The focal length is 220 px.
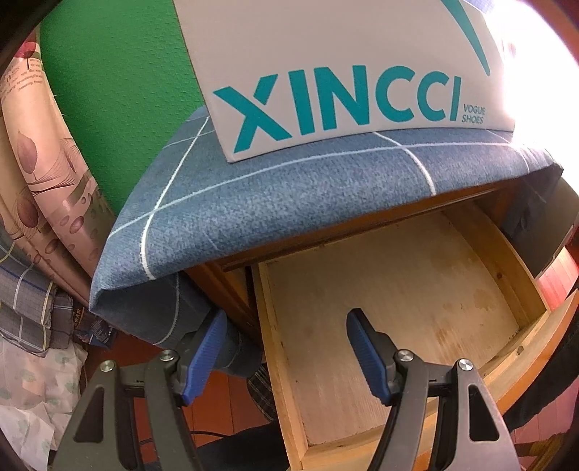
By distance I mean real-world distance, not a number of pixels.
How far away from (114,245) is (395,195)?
0.128 meters

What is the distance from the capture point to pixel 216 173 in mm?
108

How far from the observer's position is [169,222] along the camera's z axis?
8.3 centimetres

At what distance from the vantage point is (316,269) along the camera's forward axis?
0.325 metres

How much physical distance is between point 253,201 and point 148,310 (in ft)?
0.360

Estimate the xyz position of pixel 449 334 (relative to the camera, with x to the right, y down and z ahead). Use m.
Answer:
(0.212, 0.110, 0.218)

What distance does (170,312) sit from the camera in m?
0.148

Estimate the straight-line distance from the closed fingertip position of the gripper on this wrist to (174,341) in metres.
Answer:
0.097

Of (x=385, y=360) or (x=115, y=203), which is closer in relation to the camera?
(x=385, y=360)

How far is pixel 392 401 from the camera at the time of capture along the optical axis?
0.059 metres

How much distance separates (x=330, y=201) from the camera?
80 millimetres

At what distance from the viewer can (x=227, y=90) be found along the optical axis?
83mm

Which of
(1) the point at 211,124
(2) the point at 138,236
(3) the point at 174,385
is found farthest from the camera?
(1) the point at 211,124

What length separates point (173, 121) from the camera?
0.414 metres

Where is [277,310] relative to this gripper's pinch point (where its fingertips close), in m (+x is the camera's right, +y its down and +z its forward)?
(-0.012, 0.046, 0.161)

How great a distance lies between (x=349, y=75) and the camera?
8.4 cm

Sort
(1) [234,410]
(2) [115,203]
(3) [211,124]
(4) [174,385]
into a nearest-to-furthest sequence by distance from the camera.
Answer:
1. (4) [174,385]
2. (3) [211,124]
3. (1) [234,410]
4. (2) [115,203]

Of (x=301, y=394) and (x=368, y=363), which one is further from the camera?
(x=301, y=394)

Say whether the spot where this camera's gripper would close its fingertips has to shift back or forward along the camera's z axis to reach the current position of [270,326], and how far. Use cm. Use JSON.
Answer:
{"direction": "forward", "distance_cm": 8.7}

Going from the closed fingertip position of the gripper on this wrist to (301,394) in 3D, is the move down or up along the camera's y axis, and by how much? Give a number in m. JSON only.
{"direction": "down", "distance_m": 0.130}

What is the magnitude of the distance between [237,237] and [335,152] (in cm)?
5.9

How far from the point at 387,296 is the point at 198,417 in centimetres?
52.1

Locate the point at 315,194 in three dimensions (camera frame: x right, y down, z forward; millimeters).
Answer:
(11, -20, 80)

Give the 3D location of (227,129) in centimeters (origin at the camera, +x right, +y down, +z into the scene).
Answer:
(-3.0, -6.1, 9.9)

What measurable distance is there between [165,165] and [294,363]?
244 millimetres

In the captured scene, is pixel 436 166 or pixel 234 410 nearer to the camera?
pixel 436 166

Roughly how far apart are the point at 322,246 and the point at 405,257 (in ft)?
0.438
